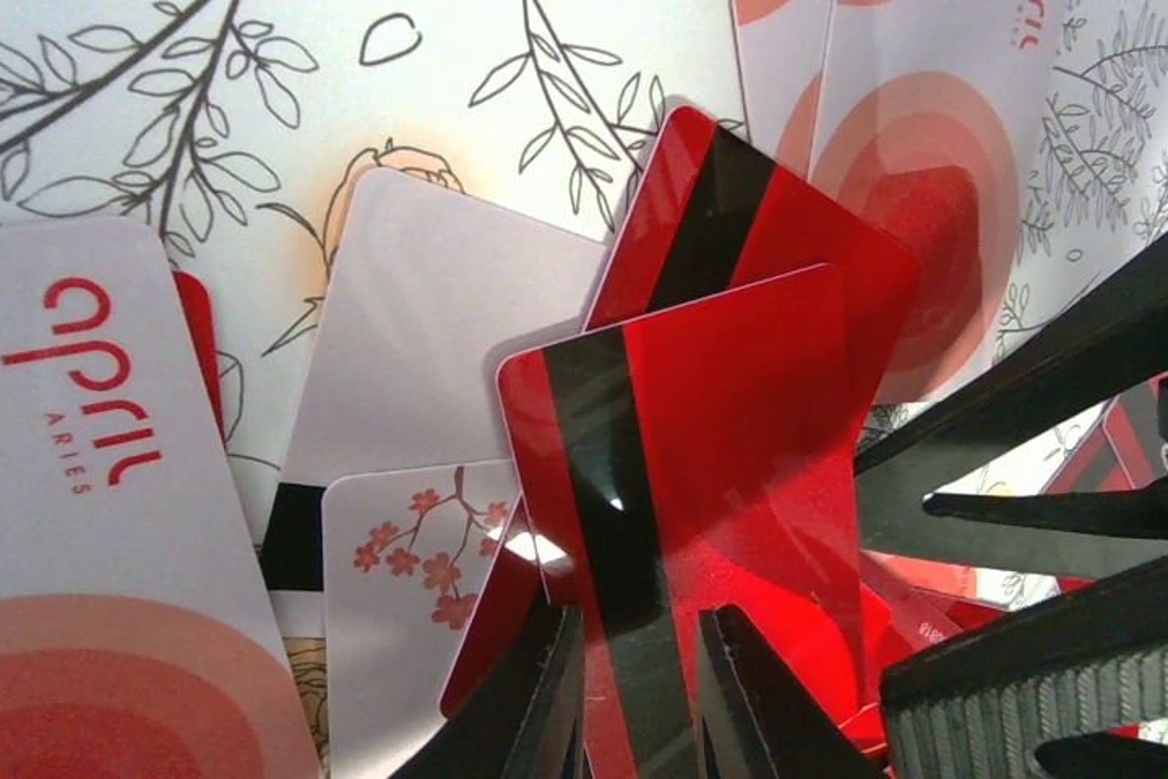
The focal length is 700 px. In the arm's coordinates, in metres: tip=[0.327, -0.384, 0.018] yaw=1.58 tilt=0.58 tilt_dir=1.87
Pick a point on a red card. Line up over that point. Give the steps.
Red card: pixel (685, 426)
Going straight down, the gripper lands at: (618, 617)
Error right in the picture ≈ 0.012 m
Error up in the picture ≈ 0.027 m
Picture right, in the arm's axes = (cos(yaw), sin(yaw)) = (cos(1.58), sin(1.58)) = (-0.009, 1.000)
Picture up, in the arm's axes = (-sin(yaw), cos(yaw)) = (-1.000, -0.009)
Move = error right * picture right + error up * picture up = 0.012 * (-0.009, 1.000) + 0.027 * (-1.000, -0.009) = (-0.027, 0.012) m
Target = tip + move = (0.327, -0.384) + (-0.027, 0.012) = (0.300, -0.372) m
Distance to move = sqrt((-0.027)^2 + 0.012^2) = 0.030 m
Lined up to begin with (within 0.02 m)? 0.030 >= 0.02, so no
